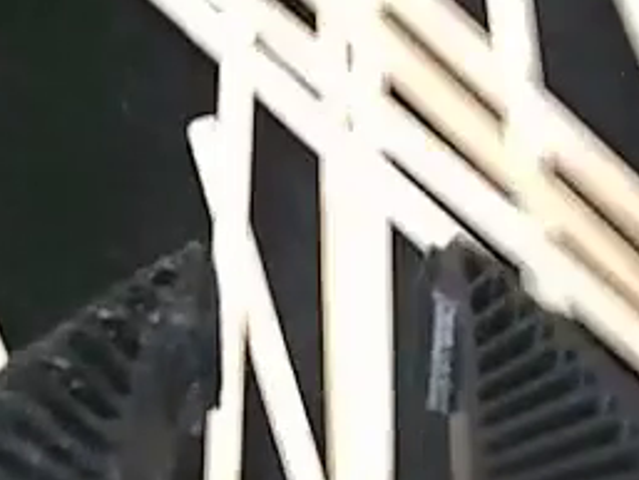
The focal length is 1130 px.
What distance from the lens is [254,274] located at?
0.718ft

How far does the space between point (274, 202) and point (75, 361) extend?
0.344ft

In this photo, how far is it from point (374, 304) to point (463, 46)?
0.172ft

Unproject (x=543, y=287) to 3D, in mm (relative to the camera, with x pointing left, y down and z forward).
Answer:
(-43, 9, 220)

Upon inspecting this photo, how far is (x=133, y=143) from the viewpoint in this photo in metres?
0.212

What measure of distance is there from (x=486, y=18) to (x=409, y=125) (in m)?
0.024

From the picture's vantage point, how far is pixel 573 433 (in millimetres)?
105

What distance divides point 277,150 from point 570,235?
2.29 inches

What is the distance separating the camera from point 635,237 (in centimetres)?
21.8

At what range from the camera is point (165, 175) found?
0.702 feet

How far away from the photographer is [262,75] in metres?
0.209

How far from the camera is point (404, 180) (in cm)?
21.5

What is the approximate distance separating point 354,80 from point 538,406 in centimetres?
11.1

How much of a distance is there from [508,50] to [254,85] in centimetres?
4.8

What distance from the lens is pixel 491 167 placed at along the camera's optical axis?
0.214 metres

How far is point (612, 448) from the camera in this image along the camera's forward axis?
10.3 centimetres

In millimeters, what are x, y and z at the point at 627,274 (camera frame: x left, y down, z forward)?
(-59, 6, 219)

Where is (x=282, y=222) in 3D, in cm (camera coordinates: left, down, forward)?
(0.7, -0.3, 21.7)
